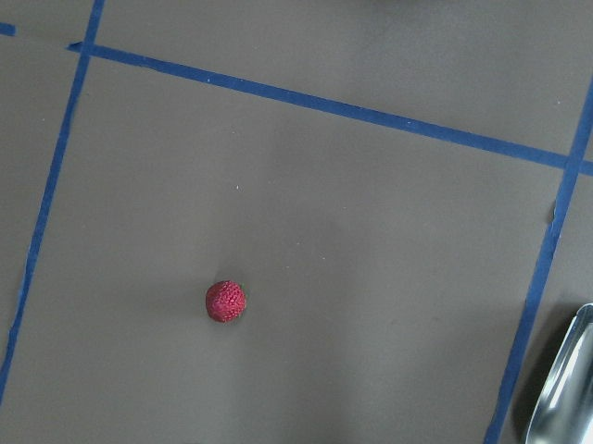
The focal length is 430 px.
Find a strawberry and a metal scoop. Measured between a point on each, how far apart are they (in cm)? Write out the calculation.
Strawberry: at (225, 296), depth ≈ 32.2 cm
Metal scoop: at (562, 413), depth ≈ 30.1 cm
Offset across the image ≈ 25.5 cm
Depth offset = 32.2 − 30.1 = 2.1 cm
Distance = √(offset across the image² + depth offset²) = √(25.5² + 2.1²) = 25.6 cm
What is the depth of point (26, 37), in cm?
36.8
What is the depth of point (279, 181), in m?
0.340
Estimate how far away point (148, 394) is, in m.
0.353
